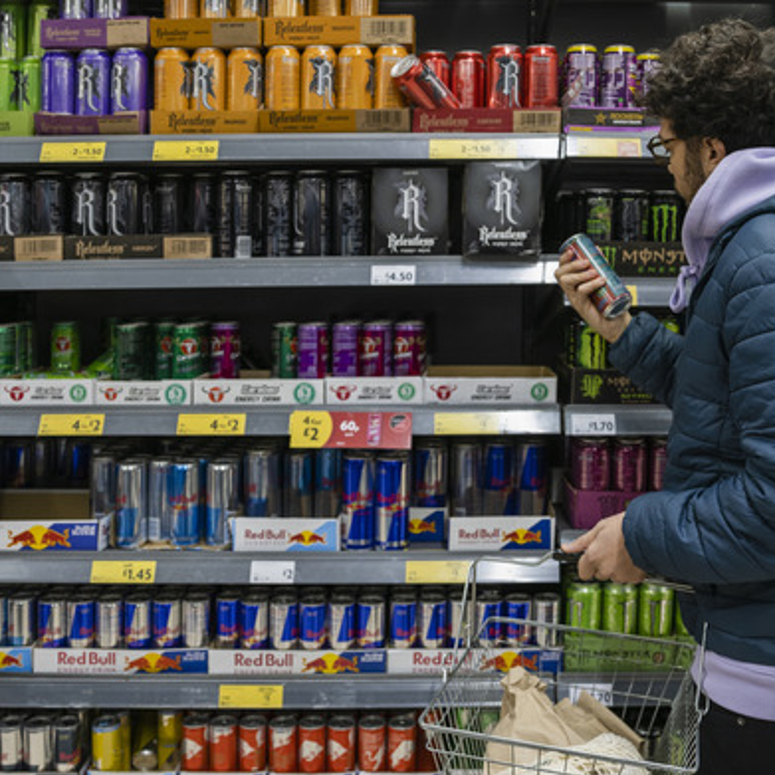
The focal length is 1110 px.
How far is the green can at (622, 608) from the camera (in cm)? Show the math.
Endpoints: (620, 583), (620, 633)
Actual size ≈ 12.1 cm
Apparent size = 633 - 583 = 50 px
Depth = focal length × actual size / apparent size = 1110 × 12.1 / 50 = 268.6 cm
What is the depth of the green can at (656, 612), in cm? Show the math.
Endpoints: (656, 581), (654, 637)
Actual size ≈ 13.6 cm
Apparent size = √((656 - 654)² + (637 - 581)²) = 56 px
Depth = focal length × actual size / apparent size = 1110 × 13.6 / 56 = 269.6 cm
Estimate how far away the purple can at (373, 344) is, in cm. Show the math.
Endpoints: (376, 320), (375, 376)
Actual size ≈ 13.7 cm
Apparent size = √((376 - 375)² + (376 - 320)²) = 56 px
Depth = focal length × actual size / apparent size = 1110 × 13.7 / 56 = 271.6 cm
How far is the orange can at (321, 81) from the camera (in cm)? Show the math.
Endpoints: (319, 45), (317, 110)
Actual size ≈ 15.8 cm
Apparent size = √((319 - 317)² + (110 - 45)²) = 65 px
Depth = focal length × actual size / apparent size = 1110 × 15.8 / 65 = 269.8 cm
